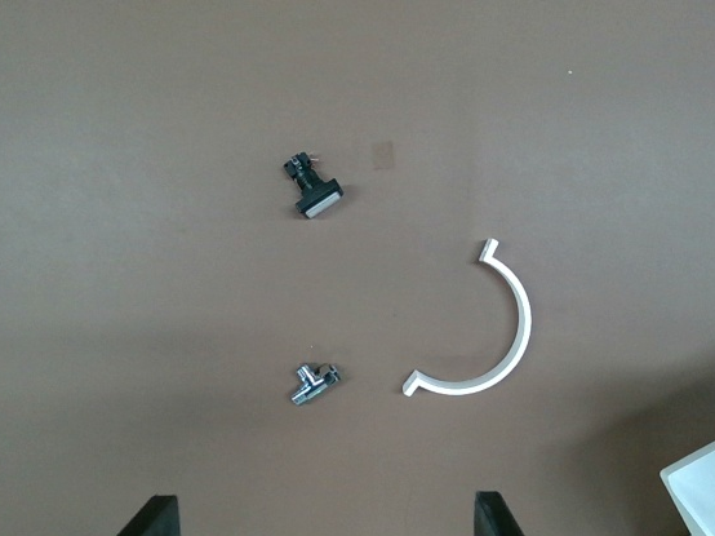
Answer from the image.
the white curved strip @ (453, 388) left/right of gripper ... right
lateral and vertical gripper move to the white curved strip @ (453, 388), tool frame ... 11.2 centimetres right, 5.2 centimetres down
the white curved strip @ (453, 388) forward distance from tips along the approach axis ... 38.8 centimetres
